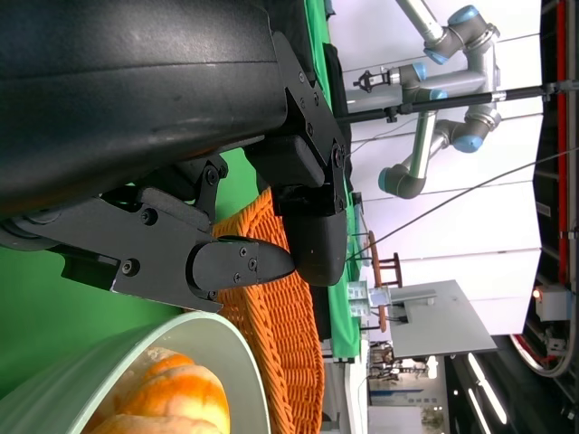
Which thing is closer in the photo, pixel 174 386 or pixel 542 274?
pixel 174 386

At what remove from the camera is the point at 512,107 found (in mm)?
1821

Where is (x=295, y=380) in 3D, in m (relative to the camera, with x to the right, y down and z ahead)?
(0.000, 0.217, 0.473)

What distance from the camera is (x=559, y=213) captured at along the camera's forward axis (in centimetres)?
408.2

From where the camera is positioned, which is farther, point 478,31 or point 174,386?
point 478,31

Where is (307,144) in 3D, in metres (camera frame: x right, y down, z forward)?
(0.004, -0.024, 0.116)

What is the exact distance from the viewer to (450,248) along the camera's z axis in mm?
2123

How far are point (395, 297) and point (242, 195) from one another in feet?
4.202

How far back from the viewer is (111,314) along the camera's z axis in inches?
9.51

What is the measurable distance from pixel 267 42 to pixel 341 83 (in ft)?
4.123

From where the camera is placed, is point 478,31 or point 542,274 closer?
point 478,31

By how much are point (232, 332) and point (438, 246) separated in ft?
6.995

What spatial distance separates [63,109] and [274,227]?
39.1cm

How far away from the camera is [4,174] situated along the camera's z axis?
0.052 m

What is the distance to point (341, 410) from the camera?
1103mm

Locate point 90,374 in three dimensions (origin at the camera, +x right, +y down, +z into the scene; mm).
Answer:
(-67, 51, 114)

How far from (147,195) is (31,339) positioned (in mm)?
154

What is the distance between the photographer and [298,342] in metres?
0.480

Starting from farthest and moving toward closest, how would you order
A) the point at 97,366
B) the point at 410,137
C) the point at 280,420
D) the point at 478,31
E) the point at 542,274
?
the point at 542,274
the point at 410,137
the point at 478,31
the point at 280,420
the point at 97,366

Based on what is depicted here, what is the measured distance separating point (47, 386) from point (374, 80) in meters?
1.490

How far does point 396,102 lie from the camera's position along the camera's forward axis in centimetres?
166.1

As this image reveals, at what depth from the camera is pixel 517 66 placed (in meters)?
1.794

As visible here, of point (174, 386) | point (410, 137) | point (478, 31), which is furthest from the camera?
point (410, 137)
